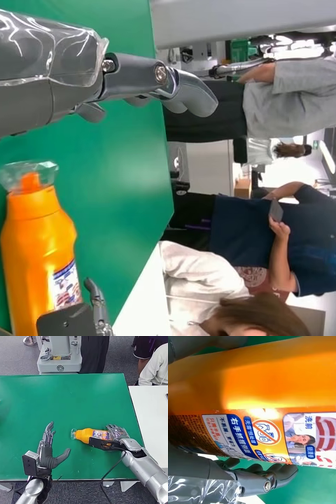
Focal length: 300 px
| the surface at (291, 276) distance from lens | 1.34 metres |
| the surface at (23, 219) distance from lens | 0.26 metres |
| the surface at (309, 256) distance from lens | 1.32 metres |
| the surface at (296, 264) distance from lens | 1.33 metres |
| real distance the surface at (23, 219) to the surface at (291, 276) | 1.33 metres |
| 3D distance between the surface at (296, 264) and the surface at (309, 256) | 0.06 metres |
